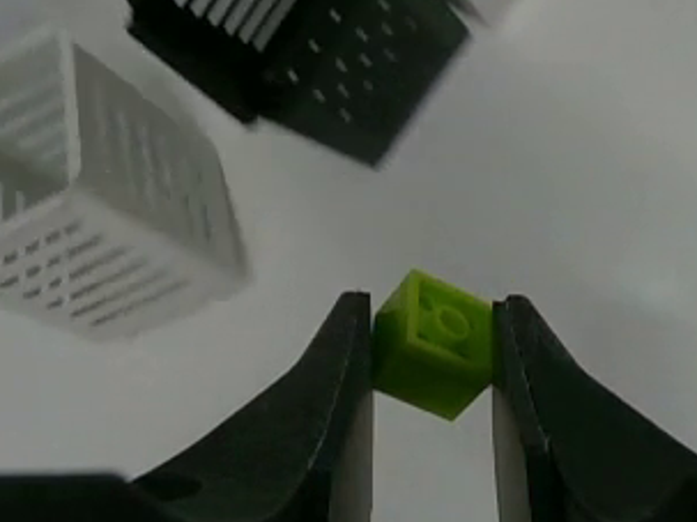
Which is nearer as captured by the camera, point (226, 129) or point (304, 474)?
point (304, 474)

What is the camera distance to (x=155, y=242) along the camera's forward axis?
1.177 ft

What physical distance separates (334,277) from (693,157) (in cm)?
16.4

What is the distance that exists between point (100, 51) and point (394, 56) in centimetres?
19.3

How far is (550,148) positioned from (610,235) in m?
0.045

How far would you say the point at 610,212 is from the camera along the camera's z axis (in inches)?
14.46

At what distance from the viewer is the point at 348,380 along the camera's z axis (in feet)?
0.365

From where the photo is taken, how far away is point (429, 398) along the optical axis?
0.458 feet

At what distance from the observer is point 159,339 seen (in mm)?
442

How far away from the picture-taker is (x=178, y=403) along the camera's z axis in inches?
17.14

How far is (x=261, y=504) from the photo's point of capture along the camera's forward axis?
2.82 inches

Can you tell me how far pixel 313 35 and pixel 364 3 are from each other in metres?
0.122

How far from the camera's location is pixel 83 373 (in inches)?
17.95

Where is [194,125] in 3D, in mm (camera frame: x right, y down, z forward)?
(-74, -66, 445)

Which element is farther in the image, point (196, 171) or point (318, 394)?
point (196, 171)

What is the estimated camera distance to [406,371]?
0.445 ft

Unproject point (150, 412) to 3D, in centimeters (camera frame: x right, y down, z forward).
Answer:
(-9.1, 7.0, 44.0)

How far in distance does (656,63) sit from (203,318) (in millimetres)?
235

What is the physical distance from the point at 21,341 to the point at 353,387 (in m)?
0.393

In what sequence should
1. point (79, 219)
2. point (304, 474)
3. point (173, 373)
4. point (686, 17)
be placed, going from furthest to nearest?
point (173, 373) → point (686, 17) → point (79, 219) → point (304, 474)

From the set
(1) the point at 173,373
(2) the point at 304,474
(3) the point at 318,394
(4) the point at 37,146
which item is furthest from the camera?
(1) the point at 173,373

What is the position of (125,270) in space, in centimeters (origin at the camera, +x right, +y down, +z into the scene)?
(-8.7, 0.3, 37.2)

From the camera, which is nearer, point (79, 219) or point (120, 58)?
point (79, 219)
